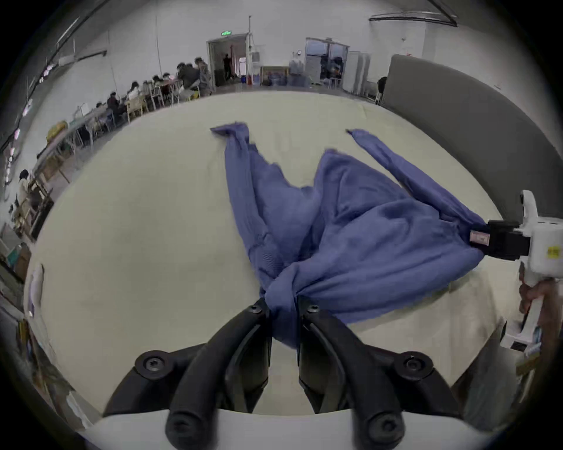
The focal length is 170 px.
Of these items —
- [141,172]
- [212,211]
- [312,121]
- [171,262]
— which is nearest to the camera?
[171,262]

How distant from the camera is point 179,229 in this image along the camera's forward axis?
0.200 metres

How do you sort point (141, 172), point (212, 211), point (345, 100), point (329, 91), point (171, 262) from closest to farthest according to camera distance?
point (171, 262) < point (212, 211) < point (141, 172) < point (345, 100) < point (329, 91)

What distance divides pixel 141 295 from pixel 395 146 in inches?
26.70

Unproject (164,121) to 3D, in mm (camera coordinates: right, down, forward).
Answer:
(-548, -487, 554)

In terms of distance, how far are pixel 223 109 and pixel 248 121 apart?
0.259 meters

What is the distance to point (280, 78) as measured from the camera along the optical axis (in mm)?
4201

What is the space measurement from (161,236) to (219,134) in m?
0.325

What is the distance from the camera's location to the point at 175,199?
0.766ft

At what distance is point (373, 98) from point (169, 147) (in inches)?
287.31

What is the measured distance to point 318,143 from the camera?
0.363 metres

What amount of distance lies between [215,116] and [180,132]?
0.526 feet

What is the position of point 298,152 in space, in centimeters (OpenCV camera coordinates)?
(3.6, -15.5, 33.1)

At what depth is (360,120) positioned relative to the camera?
21.12 inches

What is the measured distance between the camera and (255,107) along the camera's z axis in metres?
0.577

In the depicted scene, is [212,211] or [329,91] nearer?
[212,211]

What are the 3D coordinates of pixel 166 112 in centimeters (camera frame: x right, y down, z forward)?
(-68.3, -67.2, 68.7)

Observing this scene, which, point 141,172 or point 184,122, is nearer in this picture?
point 141,172

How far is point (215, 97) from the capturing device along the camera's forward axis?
0.812m

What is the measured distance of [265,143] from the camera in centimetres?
34.8

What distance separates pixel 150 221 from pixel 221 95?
1.077 metres

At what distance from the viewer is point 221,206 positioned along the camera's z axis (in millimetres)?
227

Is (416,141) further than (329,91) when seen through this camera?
No
